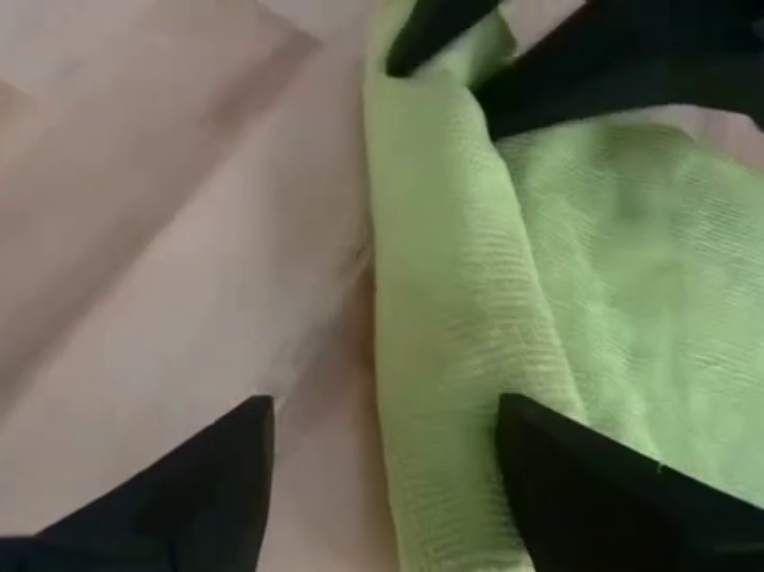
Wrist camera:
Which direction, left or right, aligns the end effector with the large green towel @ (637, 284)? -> right
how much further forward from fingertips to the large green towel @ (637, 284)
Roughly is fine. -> Roughly 5 centimetres.
